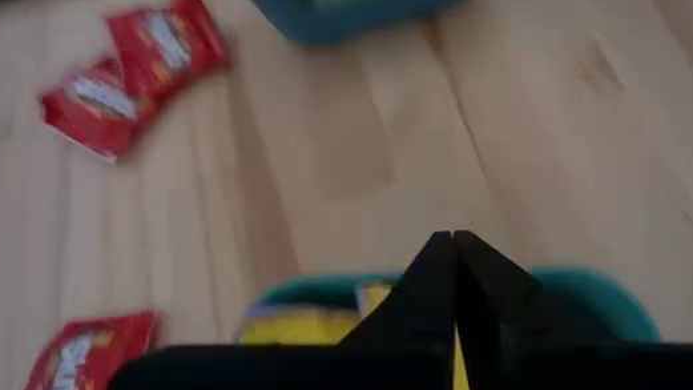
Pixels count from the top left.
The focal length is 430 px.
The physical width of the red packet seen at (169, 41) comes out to 6.8 cm.
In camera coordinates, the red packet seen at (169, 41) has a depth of 29.8 cm.
